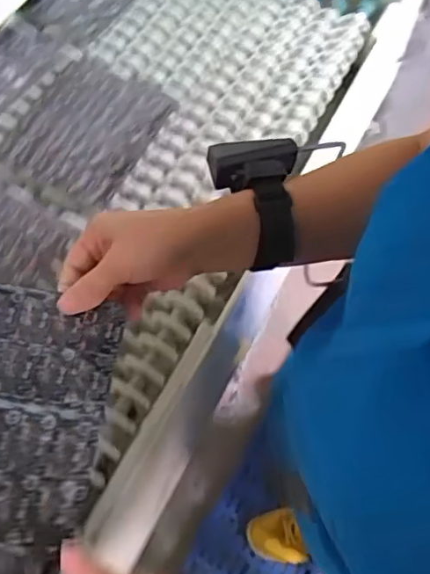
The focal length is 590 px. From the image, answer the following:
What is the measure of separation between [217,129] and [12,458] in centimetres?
41.3

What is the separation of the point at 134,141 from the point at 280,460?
3.462 feet

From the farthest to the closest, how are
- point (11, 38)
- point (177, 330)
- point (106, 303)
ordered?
1. point (11, 38)
2. point (177, 330)
3. point (106, 303)

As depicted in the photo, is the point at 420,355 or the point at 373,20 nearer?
the point at 420,355

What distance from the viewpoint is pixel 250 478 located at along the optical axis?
4.798ft

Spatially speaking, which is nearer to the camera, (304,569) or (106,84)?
(106,84)

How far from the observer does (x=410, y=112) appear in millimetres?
1807

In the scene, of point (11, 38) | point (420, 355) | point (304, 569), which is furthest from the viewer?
point (304, 569)

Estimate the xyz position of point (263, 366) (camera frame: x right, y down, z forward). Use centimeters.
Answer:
(12.0, 18.7, 145.5)

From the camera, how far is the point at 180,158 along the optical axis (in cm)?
64.4

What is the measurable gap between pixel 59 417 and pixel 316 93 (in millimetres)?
482

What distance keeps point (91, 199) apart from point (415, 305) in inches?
17.16

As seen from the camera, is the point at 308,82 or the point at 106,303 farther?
the point at 308,82

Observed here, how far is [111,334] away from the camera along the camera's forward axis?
0.44 metres

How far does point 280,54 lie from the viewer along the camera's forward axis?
2.319 feet

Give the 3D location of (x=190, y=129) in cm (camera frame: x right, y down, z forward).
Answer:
(-2.8, -18.3, 65.9)

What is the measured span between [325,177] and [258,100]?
0.860 ft

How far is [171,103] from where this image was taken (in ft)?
2.20

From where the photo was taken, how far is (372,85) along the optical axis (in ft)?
3.34

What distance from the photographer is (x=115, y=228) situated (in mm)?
428

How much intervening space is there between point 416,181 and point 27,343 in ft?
0.95

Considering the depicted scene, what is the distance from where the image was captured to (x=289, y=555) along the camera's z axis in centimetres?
130.9

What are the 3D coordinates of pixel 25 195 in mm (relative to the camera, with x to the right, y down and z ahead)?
(-197, -99, 618)
